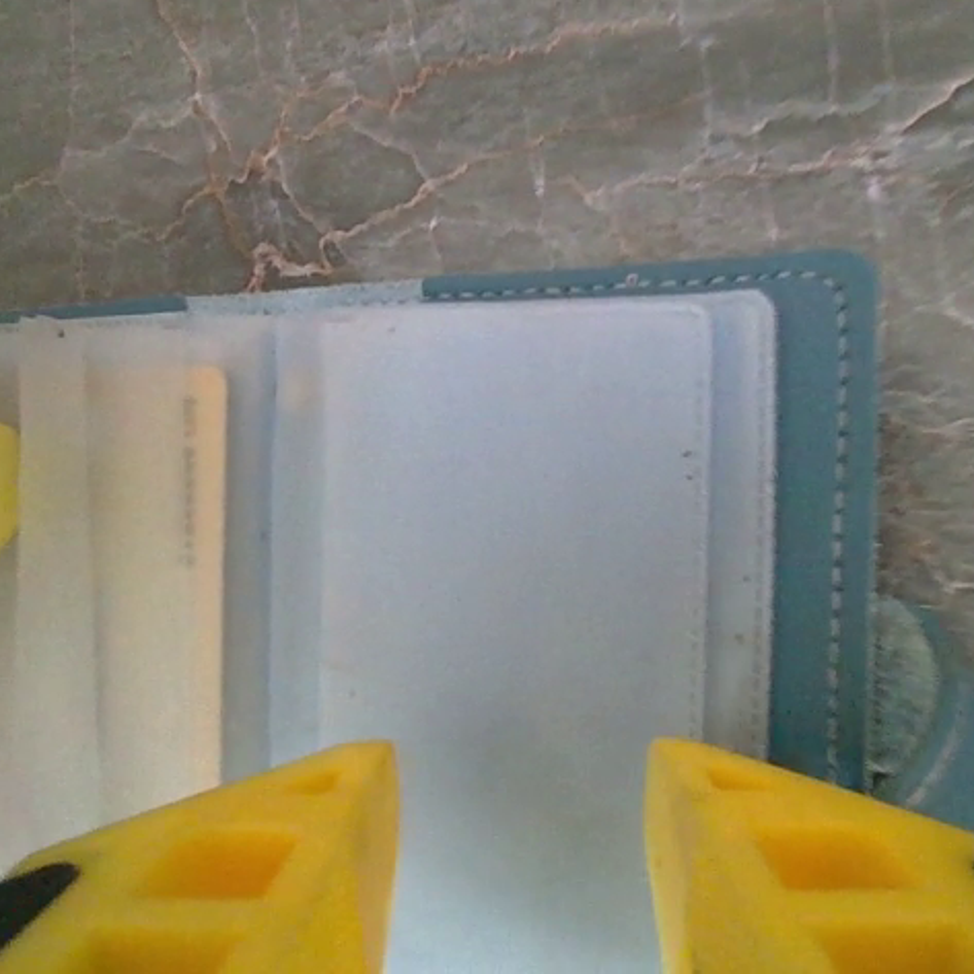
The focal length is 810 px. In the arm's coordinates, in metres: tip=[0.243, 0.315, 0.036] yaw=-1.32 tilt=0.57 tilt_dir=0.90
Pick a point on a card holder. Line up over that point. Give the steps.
Card holder: pixel (812, 501)
Where the gripper would land: (560, 738)
Offset right in the picture ~ 0.031 m
Offset up in the picture ~ 0.031 m
Picture right, in the arm's axes = (cos(yaw), sin(yaw)) = (cos(-1.32), sin(-1.32)) = (0.248, -0.969)
Picture up, in the arm's axes = (-sin(yaw), cos(yaw)) = (0.969, 0.248)
Move = offset right * picture right + offset up * picture up = 0.031 * (0.248, -0.969) + 0.031 * (0.969, 0.248) = (0.038, -0.022) m
Target = tip + move = (0.243, 0.315) + (0.038, -0.022) = (0.281, 0.293) m
Distance to move = sqrt(0.038**2 + (-0.022)**2) = 0.044 m
Lined up before the move (within 0.02 m)? 0.044 >= 0.02, so no
